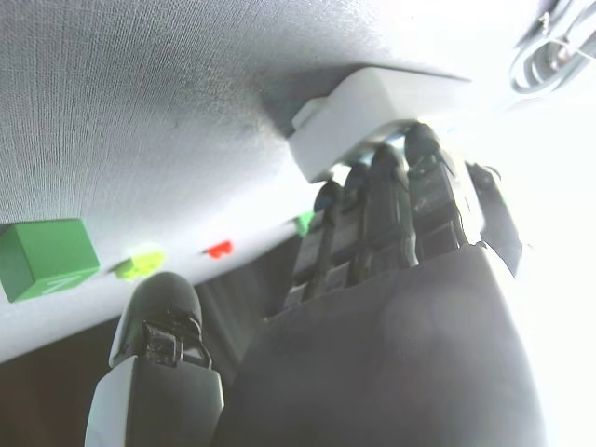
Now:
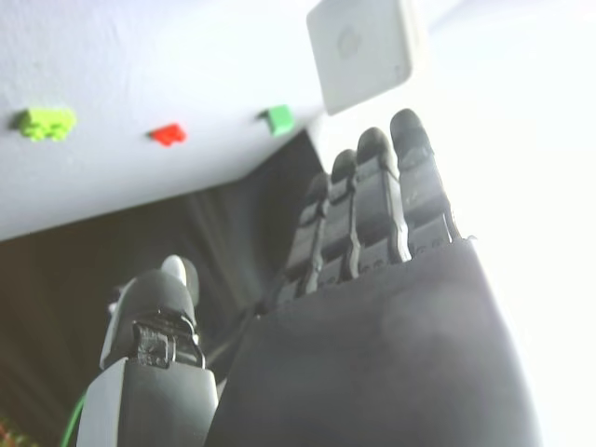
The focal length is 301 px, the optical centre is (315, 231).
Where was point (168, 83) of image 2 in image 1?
[241, 217]
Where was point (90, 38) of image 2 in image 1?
[210, 206]
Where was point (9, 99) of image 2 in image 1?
[121, 252]
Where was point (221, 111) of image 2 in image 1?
[265, 224]
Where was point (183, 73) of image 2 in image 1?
[256, 209]
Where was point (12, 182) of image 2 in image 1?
[74, 308]
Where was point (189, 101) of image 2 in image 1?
[247, 224]
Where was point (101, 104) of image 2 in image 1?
[186, 241]
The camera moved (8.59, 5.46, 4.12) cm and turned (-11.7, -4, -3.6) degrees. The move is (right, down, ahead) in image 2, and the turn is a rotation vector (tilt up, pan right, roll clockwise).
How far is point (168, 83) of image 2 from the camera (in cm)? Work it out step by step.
Same point in image 1: (241, 217)
Lens distortion: small
Without the rotation = (241, 217) rotated by (11.7, 4, 3.6) degrees = (264, 151)
Disparity in x = 264 - 168 = 96 px
Pixels from centre = 264 - 315 = -51 px
Depth = (focal length * move right - pixels from centre * move ahead) / disparity = (301 * 8.59 - (-51) * 4.12) / 96 = (2585.59 - (-210.12)) / 96 = 2795.71 / 96 = 29.1 cm
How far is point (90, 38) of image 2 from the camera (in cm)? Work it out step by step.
Same point in image 1: (210, 206)
Lens distortion: small
Without the rotation = (210, 206) rotated by (11.7, 4, 3.6) degrees = (233, 137)
Disparity in x = 233 - 90 = 143 px
Pixels from centre = 233 - 315 = -82 px
Depth = (focal length * move right - pixels from centre * move ahead) / disparity = (301 * 8.59 - (-82) * 4.12) / 143 = (2585.59 - (-337.84)) / 143 = 2923.43 / 143 = 20.4 cm
